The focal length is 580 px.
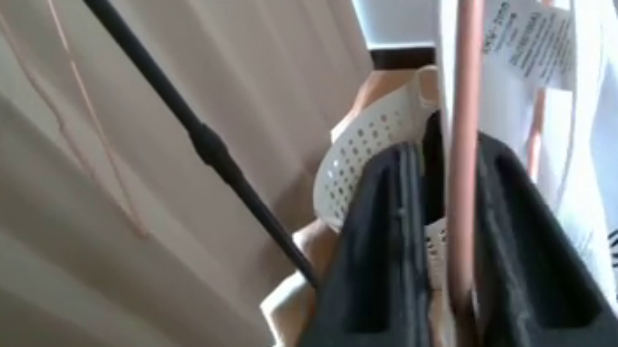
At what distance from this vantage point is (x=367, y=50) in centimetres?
190.3

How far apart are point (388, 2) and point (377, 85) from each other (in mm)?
283

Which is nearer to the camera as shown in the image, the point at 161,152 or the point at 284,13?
the point at 161,152

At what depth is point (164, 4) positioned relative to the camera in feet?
3.41

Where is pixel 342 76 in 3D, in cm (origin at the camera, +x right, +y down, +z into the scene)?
(10.5, -29.0, 172.7)

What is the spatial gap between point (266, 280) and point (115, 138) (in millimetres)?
566

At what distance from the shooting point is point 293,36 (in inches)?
56.85

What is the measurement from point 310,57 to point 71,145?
79.2 cm

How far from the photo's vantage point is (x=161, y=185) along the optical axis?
1.07m

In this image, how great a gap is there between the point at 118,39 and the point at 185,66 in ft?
1.66

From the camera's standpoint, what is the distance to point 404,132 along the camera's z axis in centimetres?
146.0

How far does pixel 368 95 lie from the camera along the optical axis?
1892 millimetres

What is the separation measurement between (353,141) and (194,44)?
468 mm

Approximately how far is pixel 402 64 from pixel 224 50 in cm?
88.7

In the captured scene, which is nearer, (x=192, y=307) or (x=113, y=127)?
(x=113, y=127)

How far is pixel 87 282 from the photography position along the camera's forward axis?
3.203 feet

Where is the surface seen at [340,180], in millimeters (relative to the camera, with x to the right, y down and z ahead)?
(81, 17, 1404)

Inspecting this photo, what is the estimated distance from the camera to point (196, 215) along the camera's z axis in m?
1.17

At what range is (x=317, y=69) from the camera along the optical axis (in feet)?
5.17

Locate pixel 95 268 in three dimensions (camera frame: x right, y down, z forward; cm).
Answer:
(-33.9, 15.4, 98.5)
